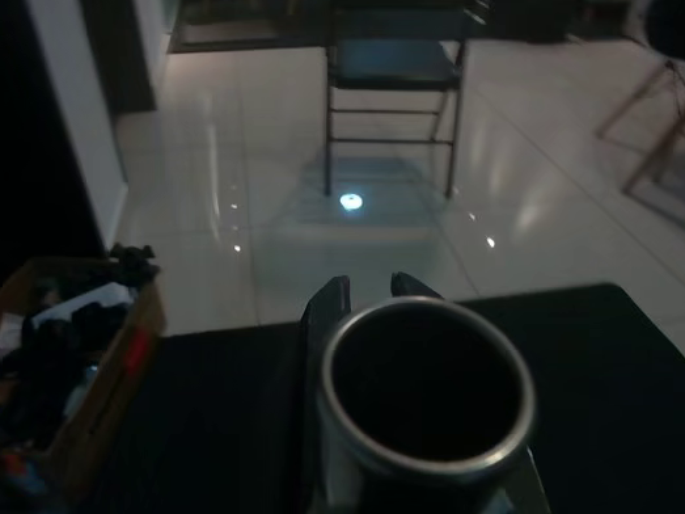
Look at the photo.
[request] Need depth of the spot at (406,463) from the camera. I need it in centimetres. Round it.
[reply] 7 centimetres
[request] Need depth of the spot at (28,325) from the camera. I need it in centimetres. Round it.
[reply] 89 centimetres
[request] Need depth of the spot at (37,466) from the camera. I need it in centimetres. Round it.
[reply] 73 centimetres
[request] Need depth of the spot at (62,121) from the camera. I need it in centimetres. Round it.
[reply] 97 centimetres
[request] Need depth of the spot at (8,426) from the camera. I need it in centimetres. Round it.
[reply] 79 centimetres
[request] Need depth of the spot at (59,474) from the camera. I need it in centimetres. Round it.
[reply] 76 centimetres
